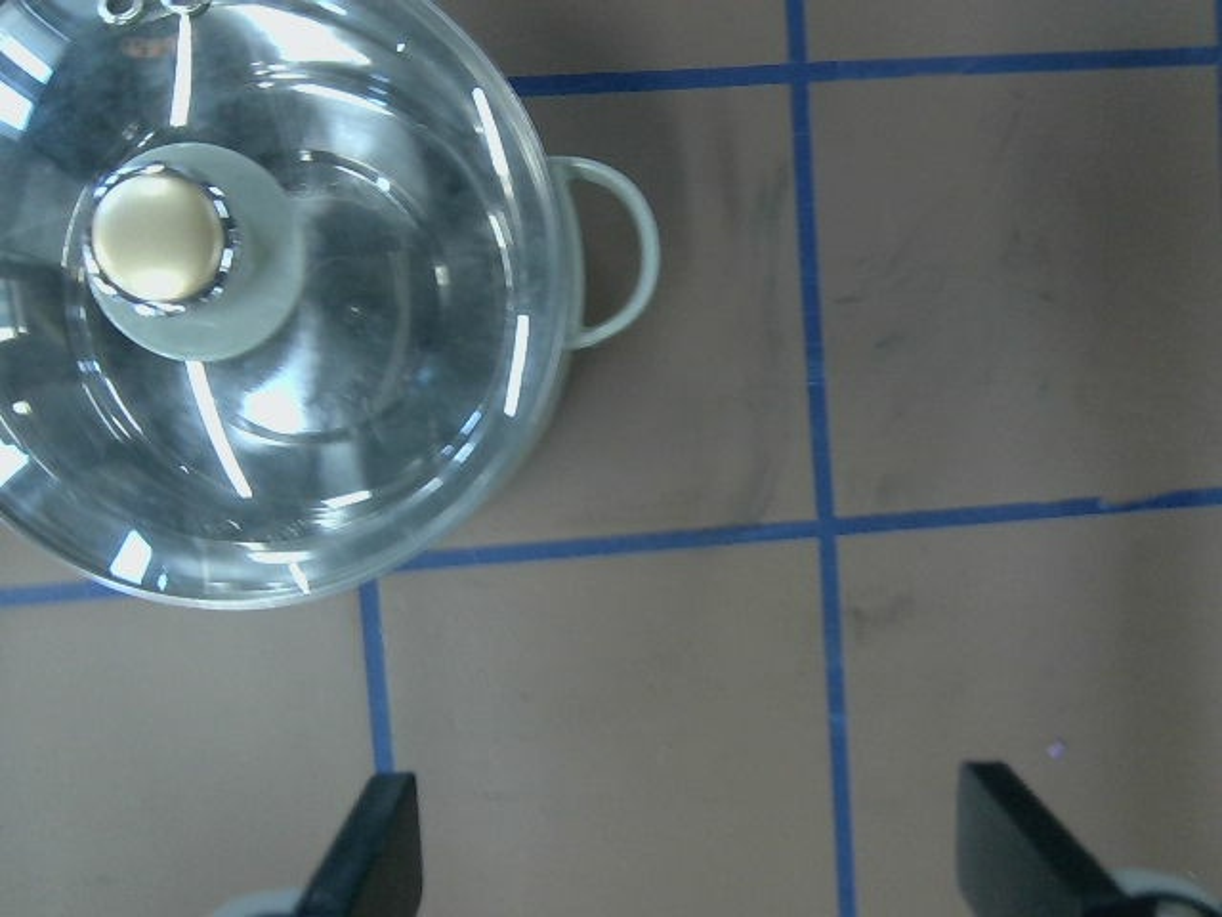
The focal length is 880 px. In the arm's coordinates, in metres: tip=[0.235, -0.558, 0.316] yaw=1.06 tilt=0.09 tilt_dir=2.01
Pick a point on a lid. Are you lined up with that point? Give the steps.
Lid: pixel (287, 258)
Where the gripper would land: (608, 557)
Gap right in the image: about -0.123 m
Gap up in the image: about 0.132 m
Image right, in the arm's axes = (cos(yaw), sin(yaw)) = (cos(1.06), sin(1.06)) = (0.489, 0.872)
Image up, in the arm's axes = (-sin(yaw), cos(yaw)) = (-0.872, 0.489)
Move = gap right * image right + gap up * image up = -0.123 * (0.489, 0.872) + 0.132 * (-0.872, 0.489) = (-0.175, -0.043) m
Target = tip + move = (0.235, -0.558) + (-0.175, -0.043) = (0.060, -0.601) m
Length of the move = sqrt((-0.175)^2 + (-0.043)^2) = 0.180 m
Lined up (within 0.02 m)? 0.180 >= 0.02, so no
